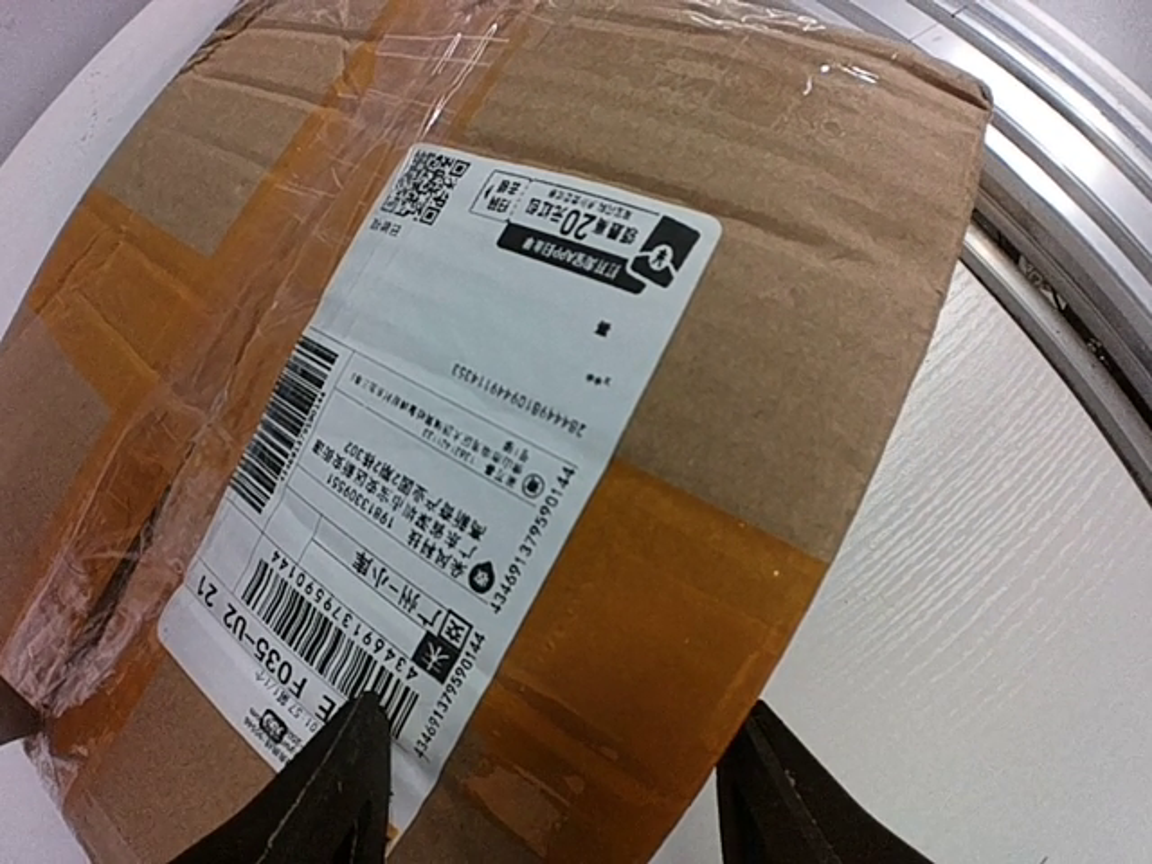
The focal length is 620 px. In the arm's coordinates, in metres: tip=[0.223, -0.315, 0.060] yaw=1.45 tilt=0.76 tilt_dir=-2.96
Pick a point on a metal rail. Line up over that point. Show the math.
Metal rail: at (1062, 200)
Going straight down, the gripper lands at: (557, 739)
Offset right in the image ≈ 0.149 m
Offset up in the image ≈ 0.130 m
Image right, in the arm's axes = (cos(yaw), sin(yaw)) = (cos(1.45), sin(1.45)) = (0.121, 0.993)
Image up, in the arm's axes = (-sin(yaw), cos(yaw)) = (-0.993, 0.121)
Move = offset right * image right + offset up * image up = 0.149 * (0.121, 0.993) + 0.130 * (-0.993, 0.121) = (-0.111, 0.164) m
Target = tip + move = (0.223, -0.315) + (-0.111, 0.164) = (0.112, -0.151) m
Length of the move = sqrt((-0.111)^2 + 0.164^2) = 0.198 m
Lined up already (within 0.02 m)? 0.198 >= 0.02, so no
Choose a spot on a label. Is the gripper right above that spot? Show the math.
Label: at (470, 452)
Going straight down, the gripper lands at: (557, 739)
Offset right in the image ≈ -0.010 m
Offset up in the image ≈ 0.047 m
Image right, in the arm's axes = (cos(yaw), sin(yaw)) = (cos(1.45), sin(1.45)) = (0.121, 0.993)
Image up, in the arm's axes = (-sin(yaw), cos(yaw)) = (-0.993, 0.121)
Move = offset right * image right + offset up * image up = -0.010 * (0.121, 0.993) + 0.047 * (-0.993, 0.121) = (-0.048, -0.004) m
Target = tip + move = (0.223, -0.315) + (-0.048, -0.004) = (0.175, -0.319) m
Length of the move = sqrt((-0.048)^2 + (-0.004)^2) = 0.048 m
Lined up (within 0.02 m)? 0.048 >= 0.02, so no
